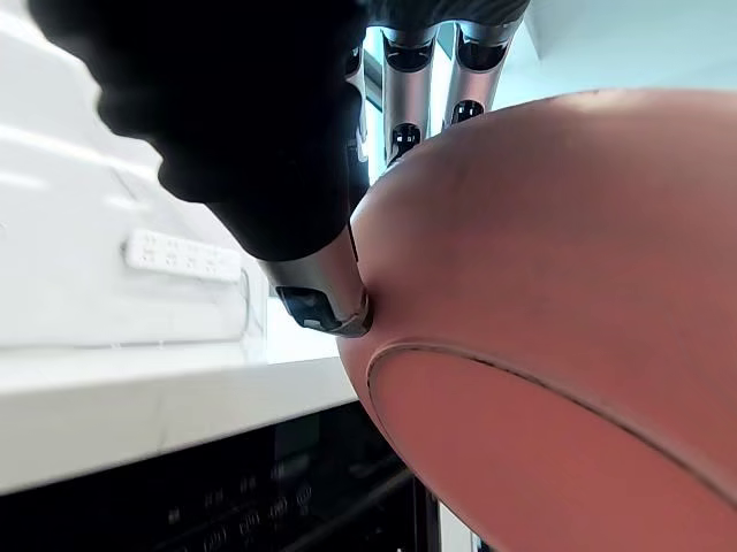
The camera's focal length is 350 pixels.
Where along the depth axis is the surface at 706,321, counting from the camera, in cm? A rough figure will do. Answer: 5 cm
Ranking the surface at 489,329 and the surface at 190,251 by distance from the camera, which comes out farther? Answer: The surface at 190,251
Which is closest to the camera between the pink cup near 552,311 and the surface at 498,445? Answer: The pink cup near 552,311
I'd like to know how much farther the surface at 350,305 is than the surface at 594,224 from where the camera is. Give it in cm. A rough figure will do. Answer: 3 cm
